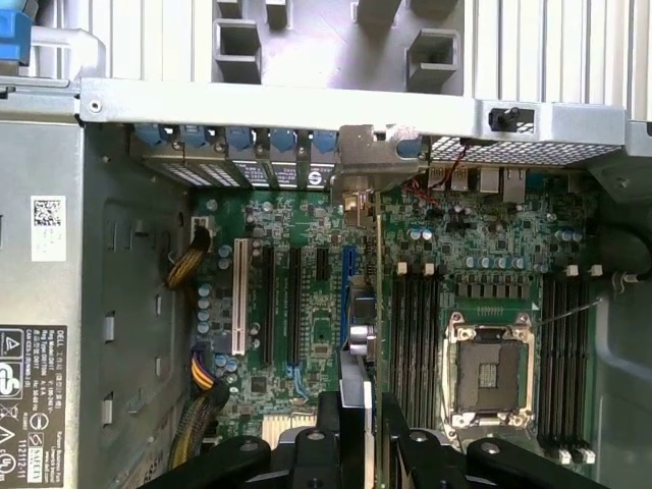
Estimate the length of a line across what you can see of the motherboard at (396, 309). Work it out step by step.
True span ≈ 31.0 cm
Endpoints: (197, 298), (589, 320)
Apparent span = √((589 - 197)² + (320 - 298)²) = 393 px
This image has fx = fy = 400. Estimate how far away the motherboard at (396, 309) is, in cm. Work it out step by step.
Depth = focal length × true span / apparent span = 400 × 31.0 / 393 = 31.6 cm
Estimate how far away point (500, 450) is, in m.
0.088
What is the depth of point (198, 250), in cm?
24.3
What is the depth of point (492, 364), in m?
0.321
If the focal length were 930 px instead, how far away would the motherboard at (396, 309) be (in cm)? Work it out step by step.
Depth = focal length × true span / apparent span = 930 × 31.0 / 393 = 73.4 cm
